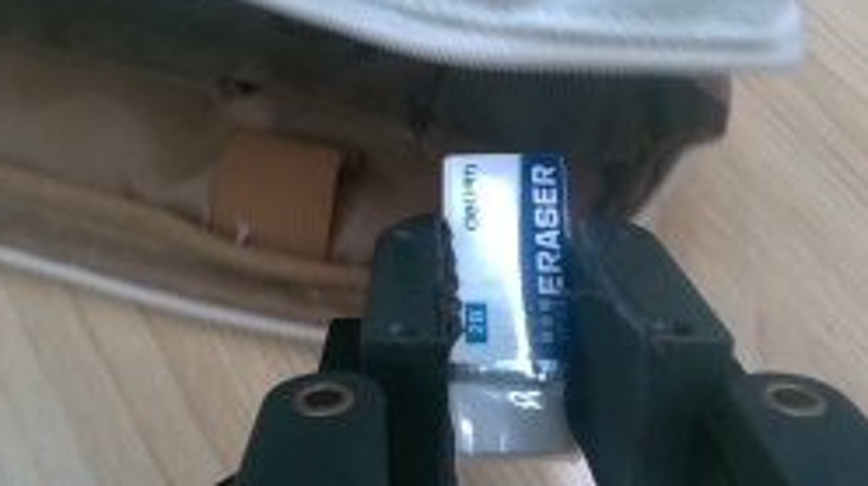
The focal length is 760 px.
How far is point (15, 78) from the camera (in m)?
0.17
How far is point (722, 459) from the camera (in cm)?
6.8
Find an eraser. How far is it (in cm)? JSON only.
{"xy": [509, 288], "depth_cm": 8.9}
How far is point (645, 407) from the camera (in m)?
0.07
